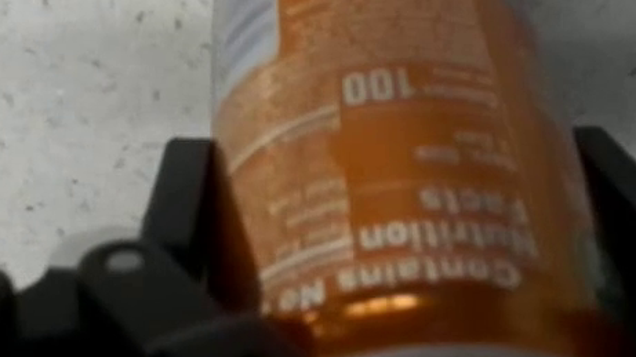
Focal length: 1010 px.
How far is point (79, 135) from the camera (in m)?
0.235
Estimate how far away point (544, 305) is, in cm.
12.0
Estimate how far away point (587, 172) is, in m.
0.151
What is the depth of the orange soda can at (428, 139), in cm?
14.8
